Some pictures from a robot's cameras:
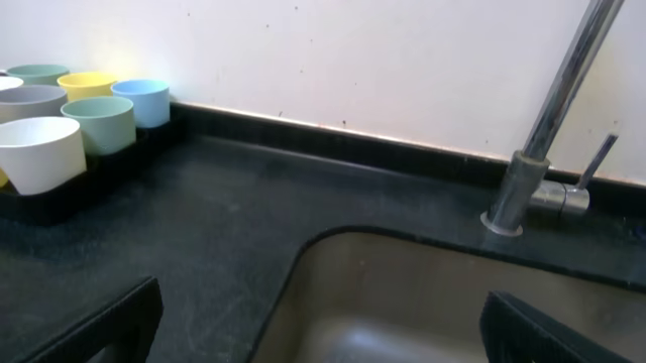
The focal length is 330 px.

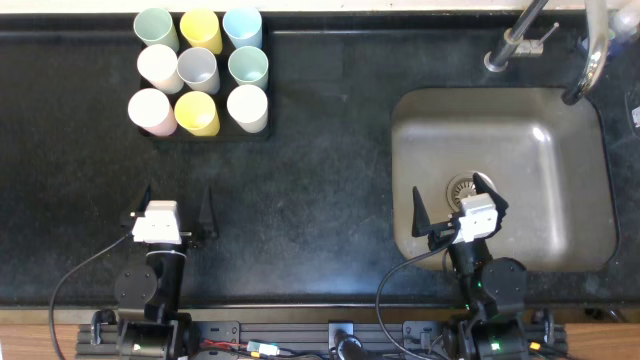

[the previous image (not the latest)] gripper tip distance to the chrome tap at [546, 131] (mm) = 344
